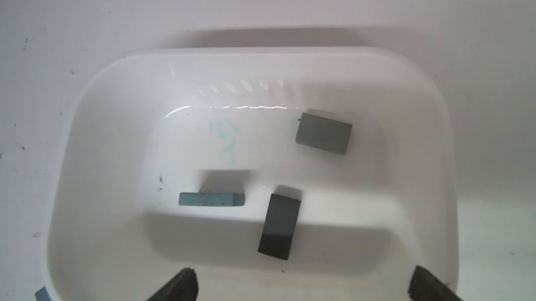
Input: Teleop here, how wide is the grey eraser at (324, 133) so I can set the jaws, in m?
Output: 0.026 m
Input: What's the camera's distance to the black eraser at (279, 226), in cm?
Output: 17.6 cm
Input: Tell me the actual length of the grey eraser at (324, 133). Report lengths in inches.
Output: 1.8 in
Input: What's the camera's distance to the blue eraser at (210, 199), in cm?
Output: 17.0 cm
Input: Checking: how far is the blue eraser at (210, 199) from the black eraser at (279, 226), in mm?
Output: 57 mm
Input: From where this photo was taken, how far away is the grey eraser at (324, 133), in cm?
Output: 18.9 cm
